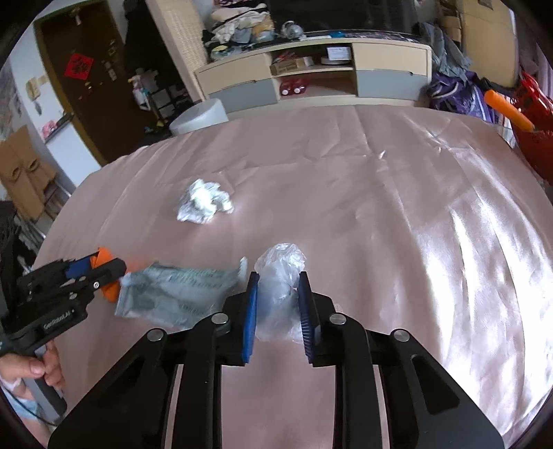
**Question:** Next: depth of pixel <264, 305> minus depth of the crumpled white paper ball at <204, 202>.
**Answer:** -1.9 in

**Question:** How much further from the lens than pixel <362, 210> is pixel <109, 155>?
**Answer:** 52.6 in

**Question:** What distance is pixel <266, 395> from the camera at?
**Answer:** 3.6 in

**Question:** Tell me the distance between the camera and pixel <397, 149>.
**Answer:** 7.5 in

